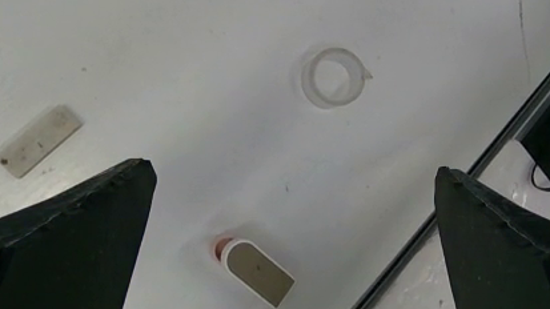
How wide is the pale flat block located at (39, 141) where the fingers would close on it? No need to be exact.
Approx. 3 centimetres.
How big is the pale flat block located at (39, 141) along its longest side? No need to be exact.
Approx. 6 centimetres.
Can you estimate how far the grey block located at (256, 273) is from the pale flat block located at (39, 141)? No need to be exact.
Approx. 18 centimetres.
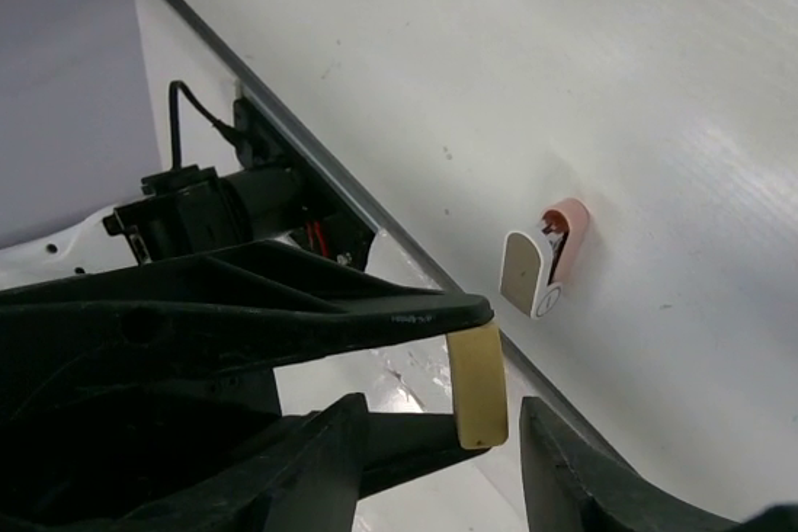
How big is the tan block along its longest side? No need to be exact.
Approx. 3 centimetres.
